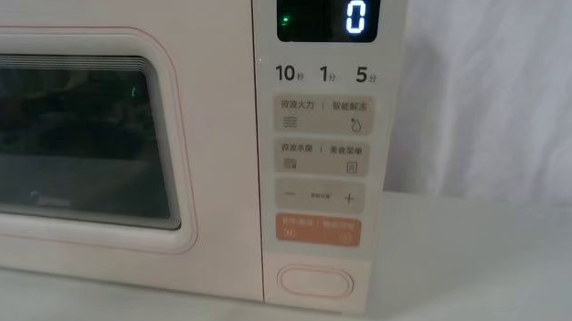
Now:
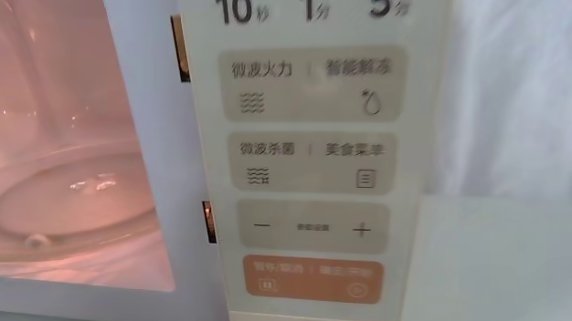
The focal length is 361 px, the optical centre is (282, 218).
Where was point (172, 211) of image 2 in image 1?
[234, 183]
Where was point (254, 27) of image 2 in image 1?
[295, 83]
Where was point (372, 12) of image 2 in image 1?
[357, 79]
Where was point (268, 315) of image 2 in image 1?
[288, 255]
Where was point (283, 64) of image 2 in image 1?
[309, 102]
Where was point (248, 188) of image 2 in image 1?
[284, 170]
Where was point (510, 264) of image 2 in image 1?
[465, 245]
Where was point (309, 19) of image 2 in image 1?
[324, 80]
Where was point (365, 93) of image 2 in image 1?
[352, 120]
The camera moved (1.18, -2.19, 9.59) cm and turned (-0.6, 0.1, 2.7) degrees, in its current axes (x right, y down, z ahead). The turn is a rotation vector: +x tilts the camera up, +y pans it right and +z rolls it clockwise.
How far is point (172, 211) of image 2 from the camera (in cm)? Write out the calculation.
In image 1: (234, 183)
Lens distortion: small
Without the rotation = (234, 183) rotated by (0.6, -0.1, -2.7) degrees = (232, 181)
Parallax in x = 232 - 172 = 60 px
Pixels from centre = 232 - 282 = -50 px
Depth = (focal length × move right - pixels from centre × move ahead) / parallax = (361 × 1.18 - (-50) × 9.59) / 60 = (425.98 - (-479.5)) / 60 = 905.48 / 60 = 15.1 cm
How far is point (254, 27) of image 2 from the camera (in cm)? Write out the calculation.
In image 1: (295, 83)
Lens distortion: small
Without the rotation = (295, 83) rotated by (0.6, -0.1, -2.7) degrees = (288, 78)
Parallax in y = 78 - 27 = 51 px
Pixels from centre = 78 - 218 = -140 px
Depth = (focal length × move down - pixels from centre × move ahead) / parallax = (361 × (-2.19) - (-140) × 9.59) / 51 = (-790.59 - (-1342.6)) / 51 = 552.01 / 51 = 10.8 cm
